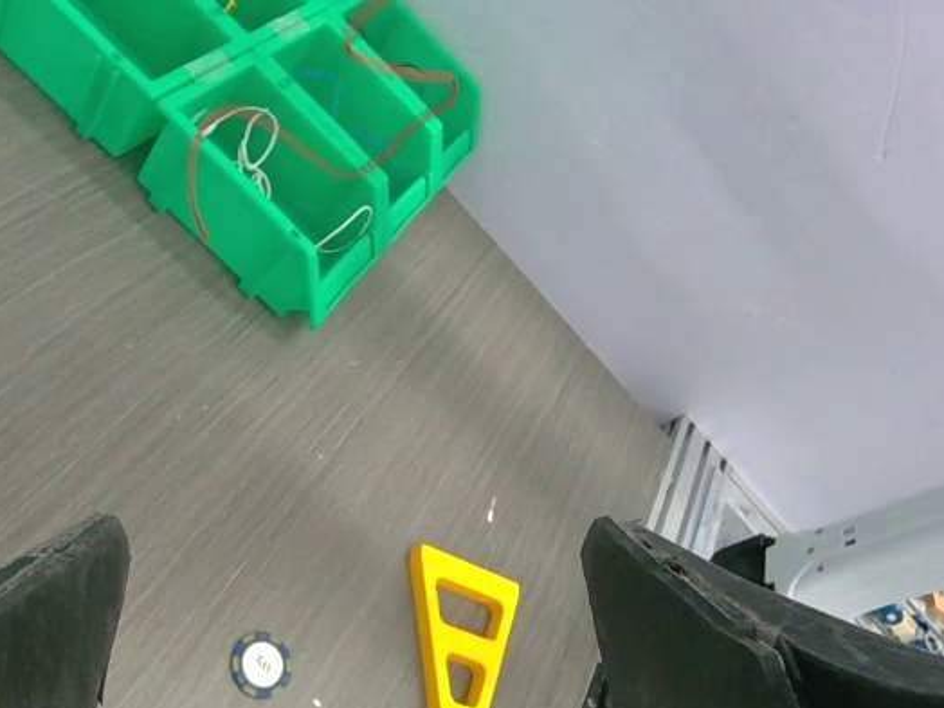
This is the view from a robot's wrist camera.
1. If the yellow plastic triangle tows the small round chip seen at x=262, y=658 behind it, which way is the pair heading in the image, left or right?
Right.
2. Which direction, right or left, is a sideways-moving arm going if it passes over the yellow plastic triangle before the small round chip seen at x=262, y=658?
Left.
